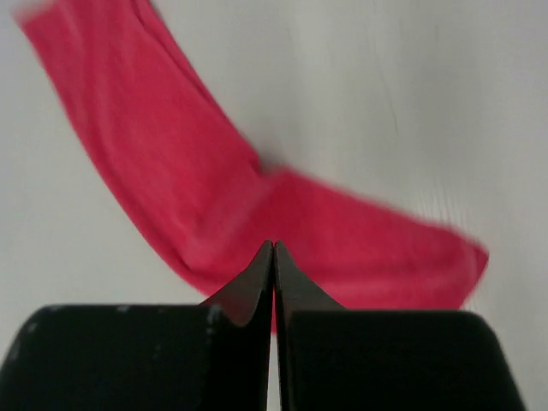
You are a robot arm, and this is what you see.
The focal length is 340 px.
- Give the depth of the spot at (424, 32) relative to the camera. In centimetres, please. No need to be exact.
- It's 30 centimeters away.
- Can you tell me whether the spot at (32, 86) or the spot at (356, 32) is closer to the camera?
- Should be the spot at (356, 32).
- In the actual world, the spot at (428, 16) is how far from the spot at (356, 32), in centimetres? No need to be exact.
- Around 6 centimeters, point to point.
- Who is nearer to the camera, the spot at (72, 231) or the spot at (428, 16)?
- Looks like the spot at (428, 16).
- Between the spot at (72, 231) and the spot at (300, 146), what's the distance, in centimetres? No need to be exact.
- Close to 29 centimeters.
